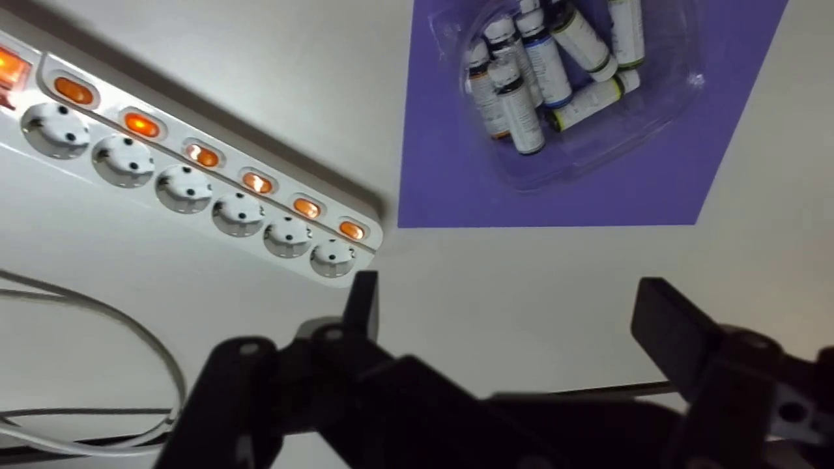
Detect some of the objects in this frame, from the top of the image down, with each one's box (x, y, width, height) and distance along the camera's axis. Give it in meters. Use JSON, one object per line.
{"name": "purple paper sheet", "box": [398, 0, 388, 228], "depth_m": 0.434}
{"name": "small labeled bottle", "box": [608, 0, 37, 70], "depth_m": 0.379}
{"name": "small labeled bottle", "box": [550, 0, 68, 82], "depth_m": 0.352}
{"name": "clear plastic container", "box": [430, 0, 276, 192], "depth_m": 0.417}
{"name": "small labeled bottle", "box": [515, 9, 58, 99], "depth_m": 0.365}
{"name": "small labeled bottle", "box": [484, 15, 59, 92], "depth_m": 0.359}
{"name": "white power strip", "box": [0, 32, 382, 255], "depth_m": 0.324}
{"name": "small labeled bottle", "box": [467, 39, 43, 100], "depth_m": 0.373}
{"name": "small labeled bottle", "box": [488, 57, 57, 98], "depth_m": 0.384}
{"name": "small labeled bottle", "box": [546, 70, 94, 62], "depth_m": 0.398}

